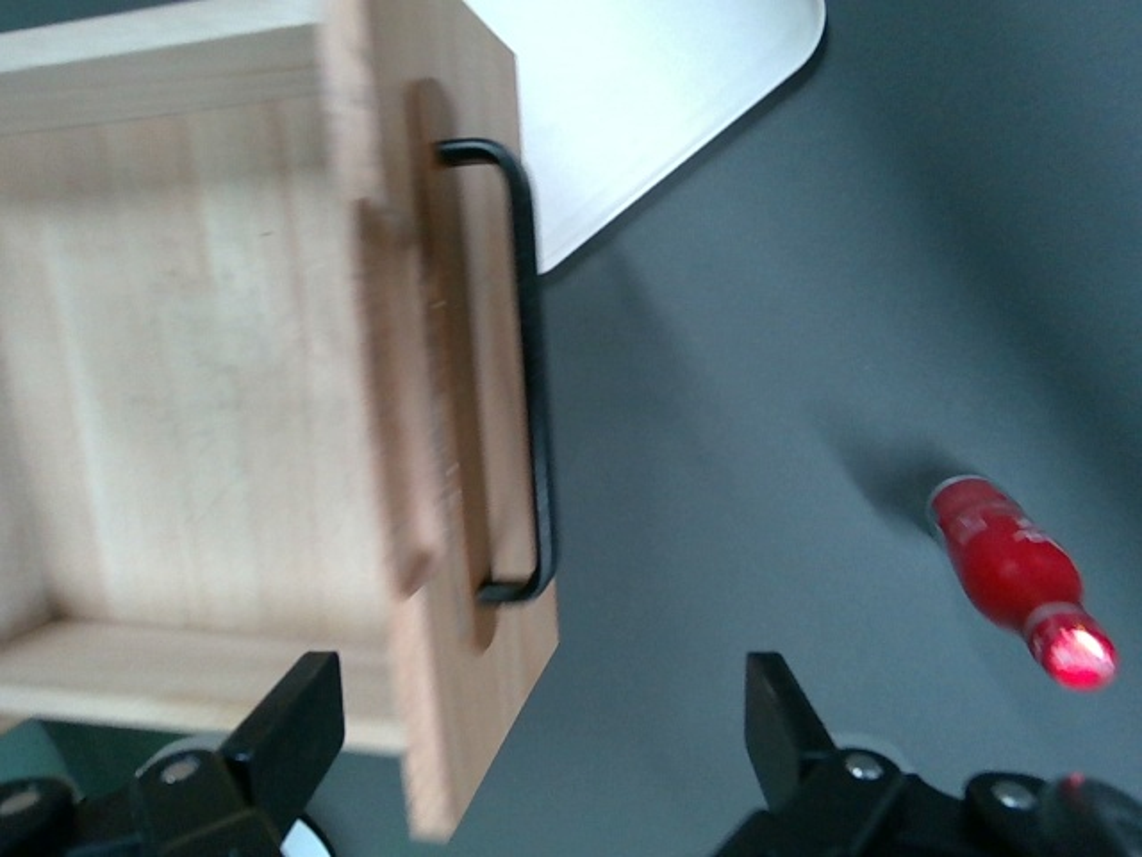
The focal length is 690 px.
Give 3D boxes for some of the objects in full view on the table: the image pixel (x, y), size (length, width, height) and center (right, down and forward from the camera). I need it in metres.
1. red bottle: [1012, 572], [0.043, 0.039, 0.192], [0.228, 0.066, 0.364] m

